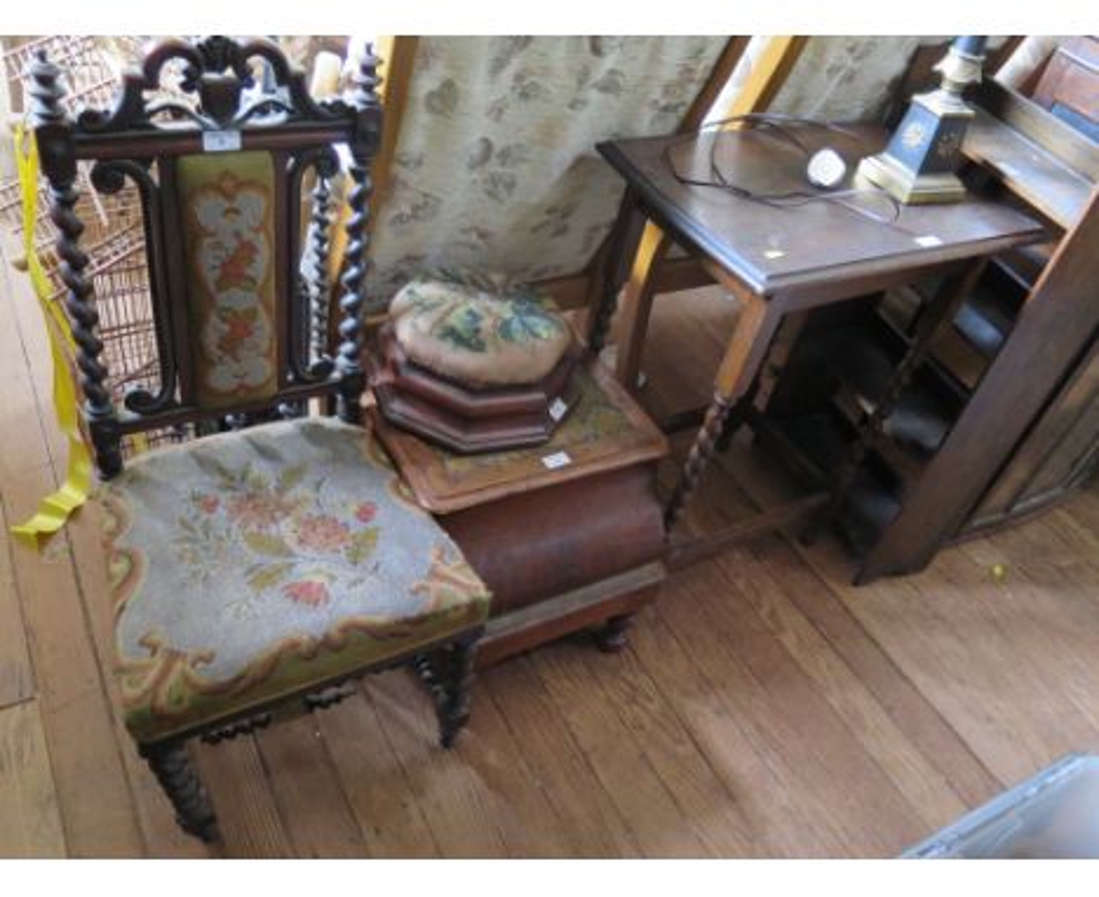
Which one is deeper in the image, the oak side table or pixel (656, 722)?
Pixel (656, 722) is deeper.
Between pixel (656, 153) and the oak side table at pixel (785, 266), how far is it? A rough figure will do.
0.3 m
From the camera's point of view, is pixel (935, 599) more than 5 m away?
no
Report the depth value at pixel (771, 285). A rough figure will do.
Maybe 1.8 m.
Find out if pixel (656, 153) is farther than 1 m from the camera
yes
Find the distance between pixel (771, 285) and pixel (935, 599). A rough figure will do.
That's roughly 0.9 m.
